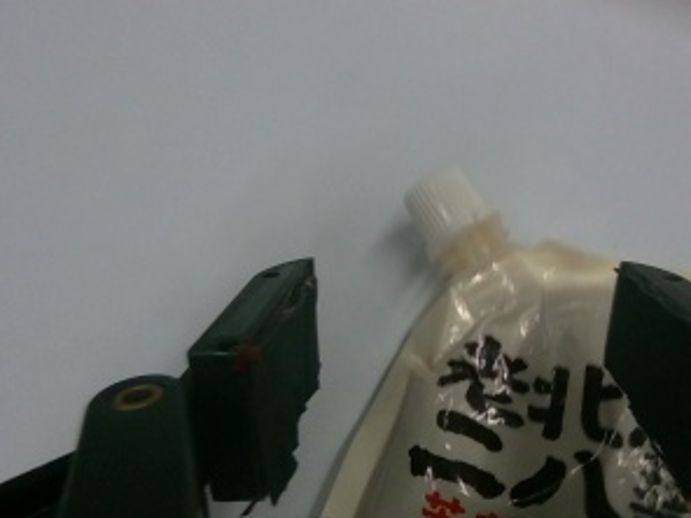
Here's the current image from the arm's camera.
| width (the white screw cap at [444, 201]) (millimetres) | 16 |
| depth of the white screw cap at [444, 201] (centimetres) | 13 |
